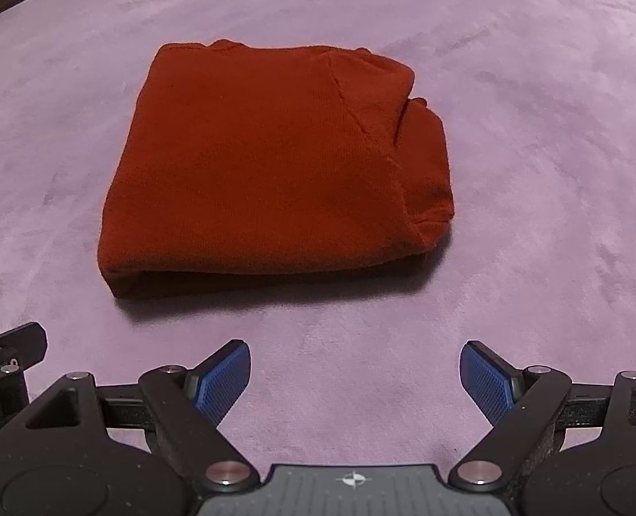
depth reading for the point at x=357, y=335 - 25.3 centimeters
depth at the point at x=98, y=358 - 26.9 centimeters
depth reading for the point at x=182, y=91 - 31.2 centimeters
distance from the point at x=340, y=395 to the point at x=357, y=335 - 3.8 centimeters
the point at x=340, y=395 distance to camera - 23.7 centimeters
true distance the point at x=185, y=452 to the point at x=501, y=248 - 25.3 centimeters
